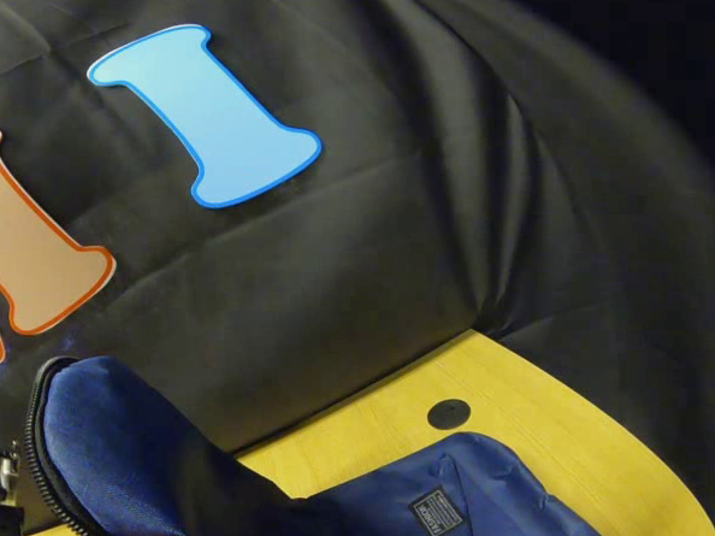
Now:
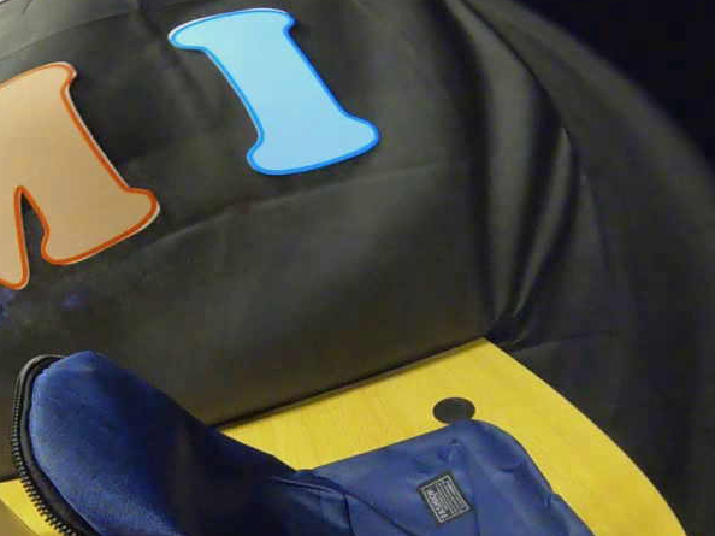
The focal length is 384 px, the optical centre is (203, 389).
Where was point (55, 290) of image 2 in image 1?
[34, 358]
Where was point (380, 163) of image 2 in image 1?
[329, 172]
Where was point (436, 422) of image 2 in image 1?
[431, 429]
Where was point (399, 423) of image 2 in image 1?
[394, 435]
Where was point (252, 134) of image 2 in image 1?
[191, 167]
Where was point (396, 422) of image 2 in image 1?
[391, 434]
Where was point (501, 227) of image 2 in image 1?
[466, 213]
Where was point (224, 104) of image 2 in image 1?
[157, 140]
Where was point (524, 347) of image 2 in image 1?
[513, 331]
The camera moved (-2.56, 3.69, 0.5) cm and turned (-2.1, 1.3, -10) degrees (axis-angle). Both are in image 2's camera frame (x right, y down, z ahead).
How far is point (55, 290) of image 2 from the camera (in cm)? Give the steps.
Same point in image 1: (34, 358)
Lens distortion: too large to triangulate
Depth by eye: about 39.5 cm
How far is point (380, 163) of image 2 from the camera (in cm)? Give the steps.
Same point in image 1: (329, 172)
Lens distortion: too large to triangulate
Depth by eye: about 32.3 cm
